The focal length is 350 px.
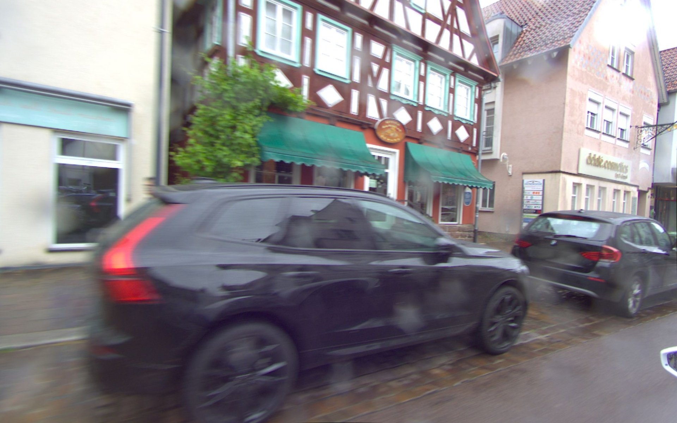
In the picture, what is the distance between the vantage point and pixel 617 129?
16925mm

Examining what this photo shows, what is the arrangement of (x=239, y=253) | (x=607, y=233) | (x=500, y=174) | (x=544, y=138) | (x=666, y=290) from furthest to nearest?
(x=500, y=174)
(x=544, y=138)
(x=666, y=290)
(x=607, y=233)
(x=239, y=253)

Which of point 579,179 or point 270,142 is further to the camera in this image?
point 579,179

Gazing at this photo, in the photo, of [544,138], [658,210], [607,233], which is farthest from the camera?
[658,210]

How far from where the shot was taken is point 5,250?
5.79m

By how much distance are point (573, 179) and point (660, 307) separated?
9953 millimetres

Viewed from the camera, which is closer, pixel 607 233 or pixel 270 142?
pixel 607 233

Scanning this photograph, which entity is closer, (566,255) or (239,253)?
(239,253)

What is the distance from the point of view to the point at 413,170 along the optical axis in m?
10.0

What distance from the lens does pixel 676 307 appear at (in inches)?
232

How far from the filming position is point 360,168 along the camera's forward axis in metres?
8.05

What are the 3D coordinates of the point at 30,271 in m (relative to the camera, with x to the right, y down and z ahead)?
(-5.31, 0.95, 5.93)

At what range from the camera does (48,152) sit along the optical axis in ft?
20.0

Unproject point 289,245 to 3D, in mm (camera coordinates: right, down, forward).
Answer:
(-383, 225, 2590)

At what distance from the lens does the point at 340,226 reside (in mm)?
2977

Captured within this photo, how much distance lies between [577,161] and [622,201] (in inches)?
214

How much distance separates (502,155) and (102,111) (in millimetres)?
14145

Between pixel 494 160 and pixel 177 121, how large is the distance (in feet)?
42.5

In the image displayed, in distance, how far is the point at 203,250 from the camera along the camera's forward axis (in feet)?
7.39

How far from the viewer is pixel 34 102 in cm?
584

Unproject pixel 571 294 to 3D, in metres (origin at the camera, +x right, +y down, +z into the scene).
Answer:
(4.03, 1.35, 6.07)

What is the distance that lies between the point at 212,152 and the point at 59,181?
2676 mm

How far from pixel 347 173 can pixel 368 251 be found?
653 centimetres
